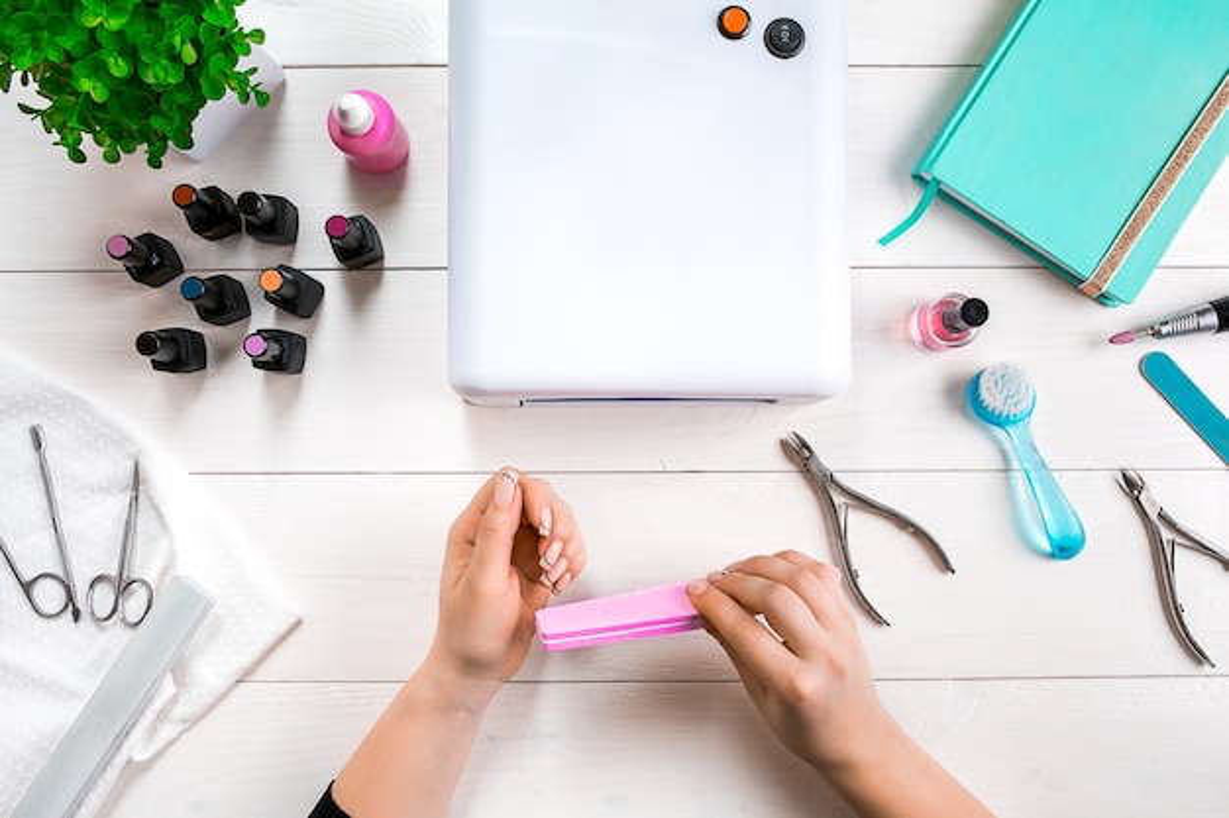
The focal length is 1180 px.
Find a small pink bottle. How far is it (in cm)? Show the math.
Location: (368, 132)
Endpoints: (338, 97), (399, 165)
Size in the image = sqrt((399 - 338)^2 + (165 - 97)^2) = 91 px
True size ≈ 5.3 cm
Depth = focal length * true size / size in the image = 1180 * 5.3 / 91 = 68.7 cm
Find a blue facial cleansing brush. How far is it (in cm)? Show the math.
Location: (1012, 416)
Endpoints: (990, 365), (1074, 554)
Size in the image = sqrt((1074 - 990)^2 + (554 - 365)^2) = 207 px
True size ≈ 12.5 cm
Depth = focal length * true size / size in the image = 1180 * 12.5 / 207 = 71.3 cm
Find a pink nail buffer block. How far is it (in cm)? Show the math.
Location: (617, 618)
Endpoints: (538, 630), (692, 607)
Size in the image = sqrt((692 - 538)^2 + (630 - 607)^2) = 156 px
True size ≈ 8.6 cm
Depth = focal length * true size / size in the image = 1180 * 8.6 / 156 = 65.1 cm
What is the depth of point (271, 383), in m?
0.72
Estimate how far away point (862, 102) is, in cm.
74.0
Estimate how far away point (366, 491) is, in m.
0.72
